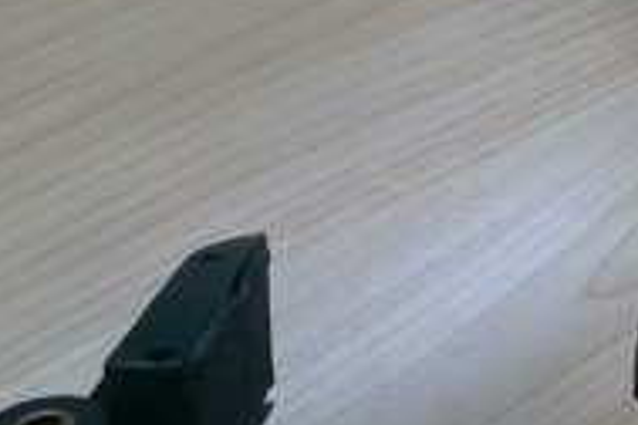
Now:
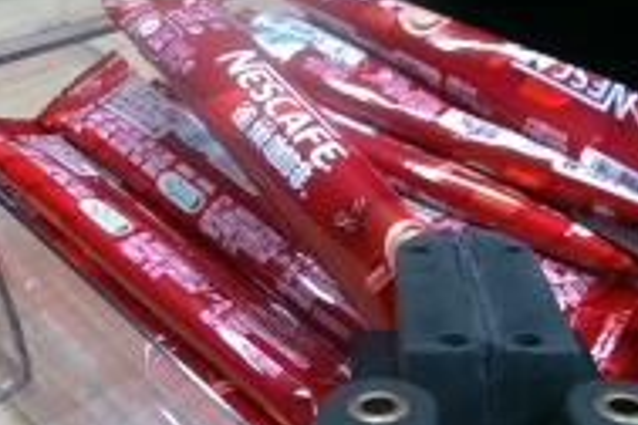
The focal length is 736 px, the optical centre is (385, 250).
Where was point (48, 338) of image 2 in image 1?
out of view
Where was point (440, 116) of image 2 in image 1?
out of view
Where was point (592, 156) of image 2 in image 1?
out of view
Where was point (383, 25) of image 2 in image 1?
out of view
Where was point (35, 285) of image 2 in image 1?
out of view
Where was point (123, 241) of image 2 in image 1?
out of view
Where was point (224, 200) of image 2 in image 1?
out of view
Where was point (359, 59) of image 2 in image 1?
out of view
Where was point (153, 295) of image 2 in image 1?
out of view
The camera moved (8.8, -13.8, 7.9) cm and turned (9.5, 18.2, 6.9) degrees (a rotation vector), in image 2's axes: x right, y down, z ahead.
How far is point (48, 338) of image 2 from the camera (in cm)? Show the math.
Same point in image 1: out of view, so can't triangulate
Depth ≈ 16.5 cm
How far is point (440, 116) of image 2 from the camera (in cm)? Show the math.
Same point in image 1: out of view, so can't triangulate
Depth ≈ 18.1 cm
